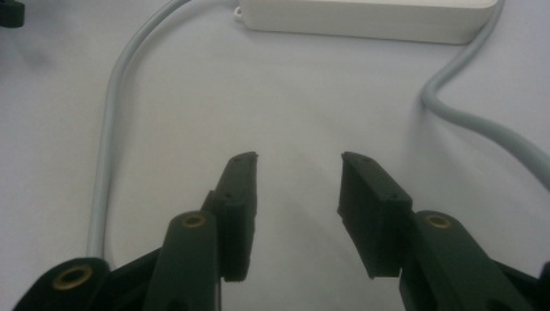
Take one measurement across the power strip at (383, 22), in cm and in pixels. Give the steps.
True span ≈ 16.1 cm
Opposite edges: (241, 22), (485, 22)
Apparent span = 485 − 241 = 244 px
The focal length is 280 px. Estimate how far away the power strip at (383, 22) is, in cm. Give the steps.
Distance from the camera = focal length × true span ÷ apparent span = 280 × 16.1 ÷ 244 = 18.5 cm
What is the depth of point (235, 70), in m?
0.201
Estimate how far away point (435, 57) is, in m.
0.188
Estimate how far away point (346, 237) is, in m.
0.141
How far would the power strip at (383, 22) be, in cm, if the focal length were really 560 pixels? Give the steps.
Distance from the camera = focal length × true span ÷ apparent span = 560 × 16.1 ÷ 244 = 37.0 cm
